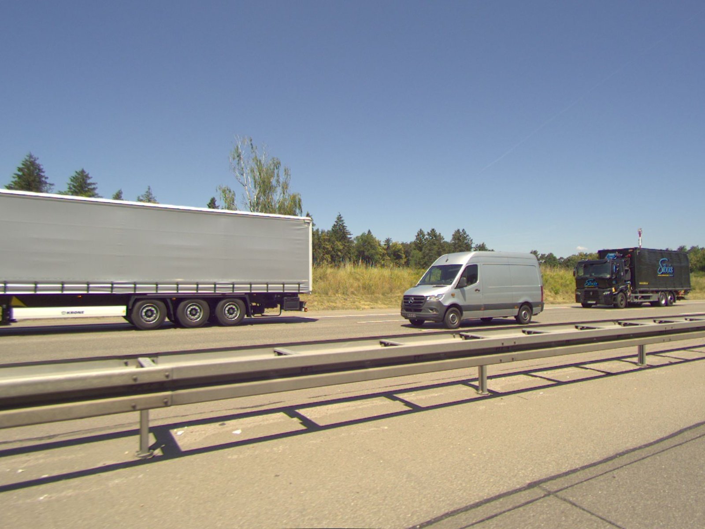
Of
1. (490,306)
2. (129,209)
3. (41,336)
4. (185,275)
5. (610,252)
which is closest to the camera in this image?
(41,336)

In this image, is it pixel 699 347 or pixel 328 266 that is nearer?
pixel 699 347

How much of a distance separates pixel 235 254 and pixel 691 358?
12.8 metres

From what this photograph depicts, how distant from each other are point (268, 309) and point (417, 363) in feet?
40.0

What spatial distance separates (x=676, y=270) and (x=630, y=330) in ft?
112

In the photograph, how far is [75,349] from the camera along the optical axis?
8.79 m

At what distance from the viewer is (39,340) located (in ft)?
33.3

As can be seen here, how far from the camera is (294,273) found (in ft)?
54.4

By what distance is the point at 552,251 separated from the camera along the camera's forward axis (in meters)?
17.9

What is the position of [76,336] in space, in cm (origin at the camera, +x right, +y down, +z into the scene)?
(-721, 180, 1098)

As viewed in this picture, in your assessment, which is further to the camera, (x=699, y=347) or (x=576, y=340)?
(x=699, y=347)

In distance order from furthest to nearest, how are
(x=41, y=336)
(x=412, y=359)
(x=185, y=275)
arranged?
1. (x=185, y=275)
2. (x=41, y=336)
3. (x=412, y=359)

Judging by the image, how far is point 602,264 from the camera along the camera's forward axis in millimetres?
31892

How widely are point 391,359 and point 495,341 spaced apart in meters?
1.49

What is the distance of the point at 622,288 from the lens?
30120 millimetres

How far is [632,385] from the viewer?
600 centimetres

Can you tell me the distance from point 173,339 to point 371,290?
803 inches

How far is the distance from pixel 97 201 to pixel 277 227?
6.02 m

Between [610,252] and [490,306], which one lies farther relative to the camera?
[610,252]

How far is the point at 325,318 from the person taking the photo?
16.7 metres

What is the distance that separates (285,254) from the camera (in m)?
16.5

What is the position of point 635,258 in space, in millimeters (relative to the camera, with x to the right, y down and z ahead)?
(19991, -419, 31661)

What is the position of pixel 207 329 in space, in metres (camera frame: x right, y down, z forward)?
(-4.36, 1.88, 12.81)
